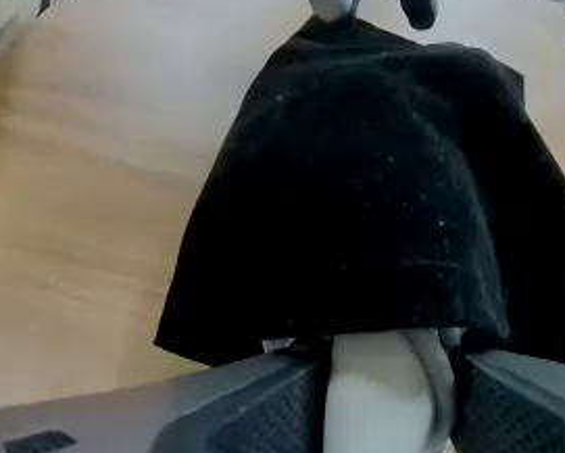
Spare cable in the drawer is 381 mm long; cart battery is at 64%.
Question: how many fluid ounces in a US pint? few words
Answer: 16 US fluid ounces

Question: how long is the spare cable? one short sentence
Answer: The spare cable is 381 mm long.

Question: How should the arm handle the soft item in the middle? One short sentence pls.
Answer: Pinch it by an edge and lift slowly so it doesn't bunch up or snag.

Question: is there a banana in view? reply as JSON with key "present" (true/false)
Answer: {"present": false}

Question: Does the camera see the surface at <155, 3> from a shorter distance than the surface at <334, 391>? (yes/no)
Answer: No.

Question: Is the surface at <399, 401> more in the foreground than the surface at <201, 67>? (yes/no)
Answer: Yes.

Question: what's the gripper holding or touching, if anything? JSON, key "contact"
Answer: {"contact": "looks like black fabric, at its lower edge near the jaws"}

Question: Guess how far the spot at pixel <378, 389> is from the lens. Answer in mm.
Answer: 93 millimeters.

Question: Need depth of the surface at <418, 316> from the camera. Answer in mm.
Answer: 89 millimeters.

